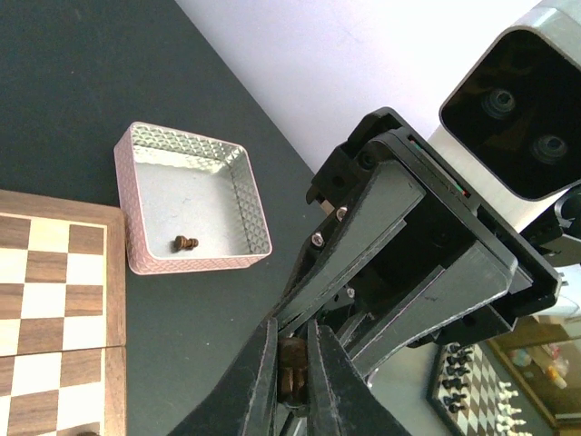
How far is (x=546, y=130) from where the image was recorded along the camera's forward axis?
0.096 meters

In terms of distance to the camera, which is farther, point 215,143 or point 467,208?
point 215,143

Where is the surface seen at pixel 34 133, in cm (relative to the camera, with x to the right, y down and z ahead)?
(-27.5, -9.2, 37.5)

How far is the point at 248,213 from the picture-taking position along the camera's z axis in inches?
20.33

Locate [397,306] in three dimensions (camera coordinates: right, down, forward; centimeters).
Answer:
(3.3, 2.7, 11.2)

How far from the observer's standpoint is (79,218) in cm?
34.7

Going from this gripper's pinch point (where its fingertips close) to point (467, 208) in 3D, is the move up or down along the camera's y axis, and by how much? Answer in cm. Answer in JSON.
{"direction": "up", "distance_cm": 3.7}

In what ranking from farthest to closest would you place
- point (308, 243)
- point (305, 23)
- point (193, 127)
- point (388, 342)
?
point (305, 23)
point (193, 127)
point (308, 243)
point (388, 342)

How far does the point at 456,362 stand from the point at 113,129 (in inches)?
29.64

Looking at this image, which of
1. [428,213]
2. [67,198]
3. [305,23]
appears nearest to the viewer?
[428,213]

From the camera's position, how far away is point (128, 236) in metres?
0.386

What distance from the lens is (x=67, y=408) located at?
0.920ft

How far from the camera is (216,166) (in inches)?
21.12

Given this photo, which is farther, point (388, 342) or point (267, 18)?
point (267, 18)

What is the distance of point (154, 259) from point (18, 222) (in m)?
0.120

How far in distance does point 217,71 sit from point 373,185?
1.979ft

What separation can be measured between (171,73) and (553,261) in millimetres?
551

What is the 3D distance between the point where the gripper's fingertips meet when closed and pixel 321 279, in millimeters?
21

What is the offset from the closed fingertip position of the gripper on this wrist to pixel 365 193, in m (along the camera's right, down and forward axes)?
(0.024, -0.042, 0.025)

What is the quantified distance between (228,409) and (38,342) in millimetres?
311

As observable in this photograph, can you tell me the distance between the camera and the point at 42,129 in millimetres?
383

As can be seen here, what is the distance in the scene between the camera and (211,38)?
716 mm

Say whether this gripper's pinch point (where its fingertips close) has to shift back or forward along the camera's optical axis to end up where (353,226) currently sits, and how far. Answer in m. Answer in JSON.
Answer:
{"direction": "forward", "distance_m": 0.019}

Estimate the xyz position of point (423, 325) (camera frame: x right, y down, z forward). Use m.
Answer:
(0.041, 0.033, 0.110)

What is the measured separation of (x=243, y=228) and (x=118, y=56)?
0.985 feet

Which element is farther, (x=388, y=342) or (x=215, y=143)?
(x=215, y=143)

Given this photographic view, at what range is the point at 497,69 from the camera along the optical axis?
0.093 meters
